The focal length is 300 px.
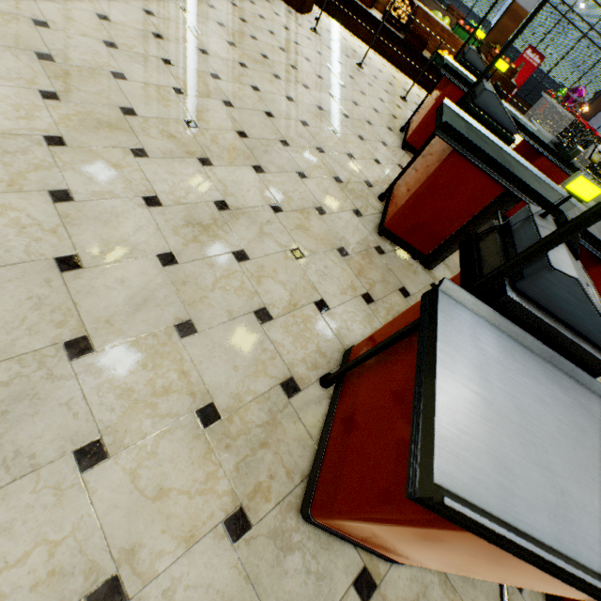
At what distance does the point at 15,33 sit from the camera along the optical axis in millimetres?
2078

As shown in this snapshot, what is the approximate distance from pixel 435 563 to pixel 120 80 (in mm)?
3453

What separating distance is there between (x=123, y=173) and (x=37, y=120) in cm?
55

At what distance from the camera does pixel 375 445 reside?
1.09 meters

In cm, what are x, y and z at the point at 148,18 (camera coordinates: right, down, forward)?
(-152, -282, 301)

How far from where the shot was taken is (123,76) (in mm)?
2354

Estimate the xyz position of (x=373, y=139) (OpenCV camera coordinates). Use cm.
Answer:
(96, -213, 397)

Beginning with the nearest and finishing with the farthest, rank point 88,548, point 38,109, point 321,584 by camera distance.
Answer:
point 88,548 < point 321,584 < point 38,109

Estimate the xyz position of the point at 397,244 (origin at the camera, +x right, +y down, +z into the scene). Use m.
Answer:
(0.89, -0.51, 2.76)

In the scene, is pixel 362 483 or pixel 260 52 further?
pixel 260 52

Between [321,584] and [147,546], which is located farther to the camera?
[321,584]

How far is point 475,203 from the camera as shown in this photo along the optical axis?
7.56ft

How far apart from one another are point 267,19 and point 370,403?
585 cm

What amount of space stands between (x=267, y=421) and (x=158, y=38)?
3.61m

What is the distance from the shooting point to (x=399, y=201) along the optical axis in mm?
2654

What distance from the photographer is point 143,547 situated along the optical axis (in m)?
1.05

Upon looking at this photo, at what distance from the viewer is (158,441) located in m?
1.23

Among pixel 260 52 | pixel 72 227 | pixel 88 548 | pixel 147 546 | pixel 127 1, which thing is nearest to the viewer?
pixel 88 548

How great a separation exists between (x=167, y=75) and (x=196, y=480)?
10.3 feet

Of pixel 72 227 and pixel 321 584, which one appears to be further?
pixel 72 227

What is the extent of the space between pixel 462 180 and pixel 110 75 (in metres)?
2.77

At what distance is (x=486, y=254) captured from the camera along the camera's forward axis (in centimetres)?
113

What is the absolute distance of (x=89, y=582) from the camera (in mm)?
959
